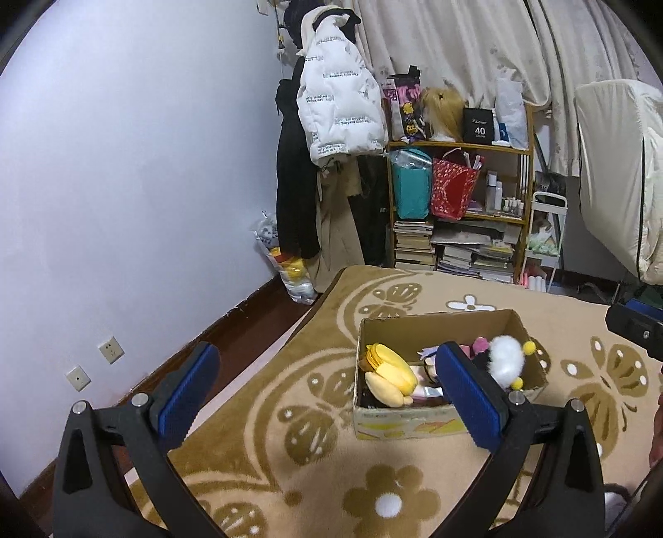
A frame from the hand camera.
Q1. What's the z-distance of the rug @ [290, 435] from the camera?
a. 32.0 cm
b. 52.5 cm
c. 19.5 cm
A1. a

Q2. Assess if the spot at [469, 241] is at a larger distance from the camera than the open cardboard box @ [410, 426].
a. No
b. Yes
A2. b

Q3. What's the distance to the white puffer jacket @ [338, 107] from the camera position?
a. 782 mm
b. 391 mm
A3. a

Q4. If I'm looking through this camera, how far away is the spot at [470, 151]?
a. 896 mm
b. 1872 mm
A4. a

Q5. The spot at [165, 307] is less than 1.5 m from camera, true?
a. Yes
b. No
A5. a

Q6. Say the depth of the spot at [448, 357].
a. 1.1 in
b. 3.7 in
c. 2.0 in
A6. b

